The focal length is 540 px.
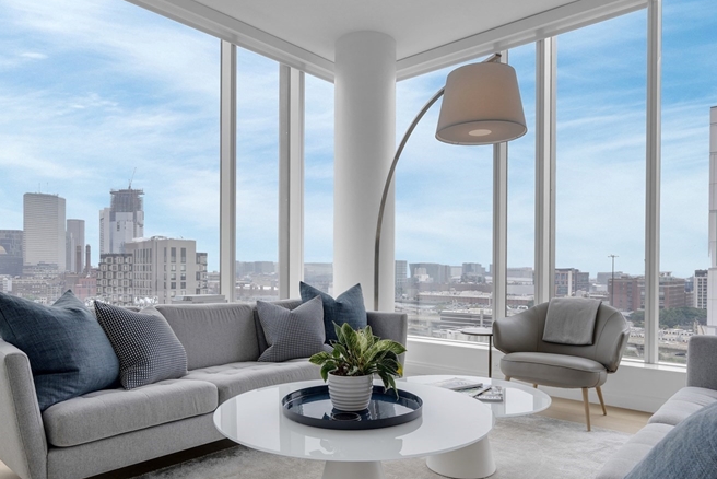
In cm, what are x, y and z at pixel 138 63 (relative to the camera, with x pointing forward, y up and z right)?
(416, 132, -167)

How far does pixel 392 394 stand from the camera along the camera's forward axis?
231cm

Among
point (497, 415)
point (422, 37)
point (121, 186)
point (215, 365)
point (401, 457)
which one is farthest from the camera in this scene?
point (422, 37)

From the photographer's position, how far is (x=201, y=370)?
3202 millimetres

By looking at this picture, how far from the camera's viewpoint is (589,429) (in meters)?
3.35

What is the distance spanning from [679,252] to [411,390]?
2750 mm

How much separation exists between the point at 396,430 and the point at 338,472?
0.92 ft

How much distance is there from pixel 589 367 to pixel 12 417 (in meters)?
3.10

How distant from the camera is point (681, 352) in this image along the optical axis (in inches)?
157

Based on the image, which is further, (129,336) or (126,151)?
(126,151)

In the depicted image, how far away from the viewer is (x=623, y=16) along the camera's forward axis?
449 centimetres

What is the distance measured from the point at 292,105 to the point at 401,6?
1367 mm

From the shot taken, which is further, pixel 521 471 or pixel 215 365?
pixel 215 365

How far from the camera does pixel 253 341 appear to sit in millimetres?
3643

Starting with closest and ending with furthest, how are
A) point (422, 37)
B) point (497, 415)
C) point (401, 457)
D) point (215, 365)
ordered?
point (401, 457) → point (497, 415) → point (215, 365) → point (422, 37)

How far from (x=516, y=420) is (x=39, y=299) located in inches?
128

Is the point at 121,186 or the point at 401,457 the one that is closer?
the point at 401,457

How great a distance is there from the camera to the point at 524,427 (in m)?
3.42

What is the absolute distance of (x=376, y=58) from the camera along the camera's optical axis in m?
4.94

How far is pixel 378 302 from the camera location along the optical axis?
4772 mm

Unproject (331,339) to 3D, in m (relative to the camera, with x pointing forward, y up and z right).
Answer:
(3.72, -0.70, -0.19)

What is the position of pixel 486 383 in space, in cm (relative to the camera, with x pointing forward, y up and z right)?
(293, -79, 69)

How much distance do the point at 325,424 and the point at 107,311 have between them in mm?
1499
